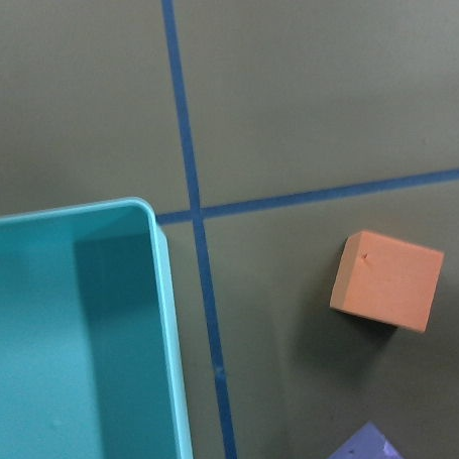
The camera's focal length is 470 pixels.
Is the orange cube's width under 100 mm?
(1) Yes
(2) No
1
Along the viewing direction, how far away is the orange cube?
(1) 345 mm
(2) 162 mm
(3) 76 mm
1
